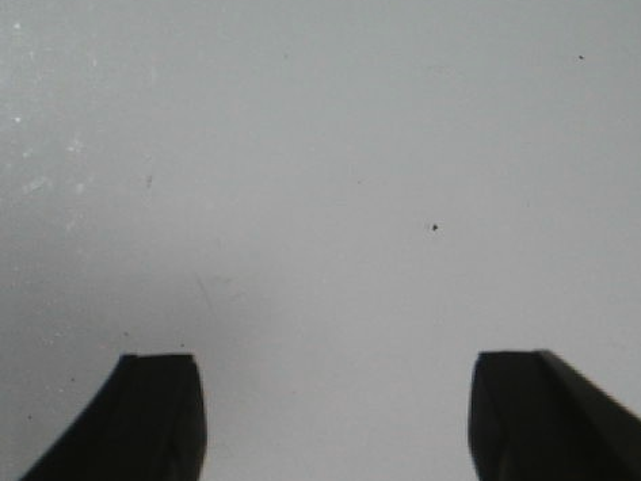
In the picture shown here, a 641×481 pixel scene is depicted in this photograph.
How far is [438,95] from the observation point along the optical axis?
0.390 meters

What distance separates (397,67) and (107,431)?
1.091 feet

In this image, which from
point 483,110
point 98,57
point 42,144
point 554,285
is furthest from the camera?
point 483,110

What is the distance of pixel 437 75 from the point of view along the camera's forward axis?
394 mm

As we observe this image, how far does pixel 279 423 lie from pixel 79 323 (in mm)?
101

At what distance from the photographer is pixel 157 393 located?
3.84 inches

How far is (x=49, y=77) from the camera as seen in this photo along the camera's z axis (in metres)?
0.330

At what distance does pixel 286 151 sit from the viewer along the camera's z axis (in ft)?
1.156

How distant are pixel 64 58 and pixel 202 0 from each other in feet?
0.268

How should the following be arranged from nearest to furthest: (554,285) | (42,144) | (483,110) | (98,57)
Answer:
(42,144) < (98,57) < (554,285) < (483,110)

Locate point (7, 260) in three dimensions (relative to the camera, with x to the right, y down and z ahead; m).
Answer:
(-0.139, 0.009, 0.299)

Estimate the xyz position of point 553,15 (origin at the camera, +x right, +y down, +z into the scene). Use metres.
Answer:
(0.151, -0.146, 0.433)

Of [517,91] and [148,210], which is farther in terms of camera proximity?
[517,91]

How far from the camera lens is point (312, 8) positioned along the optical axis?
38.4 centimetres

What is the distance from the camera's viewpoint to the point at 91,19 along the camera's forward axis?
345mm

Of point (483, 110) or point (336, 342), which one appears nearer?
point (336, 342)

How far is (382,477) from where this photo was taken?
0.315 meters

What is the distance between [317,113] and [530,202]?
0.133 meters

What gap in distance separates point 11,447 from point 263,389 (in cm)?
10.7

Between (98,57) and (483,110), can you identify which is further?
(483,110)

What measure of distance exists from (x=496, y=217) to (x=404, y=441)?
134 millimetres

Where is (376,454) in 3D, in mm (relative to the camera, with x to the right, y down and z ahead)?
(26, 100, 317)

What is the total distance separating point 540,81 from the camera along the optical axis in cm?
41.3
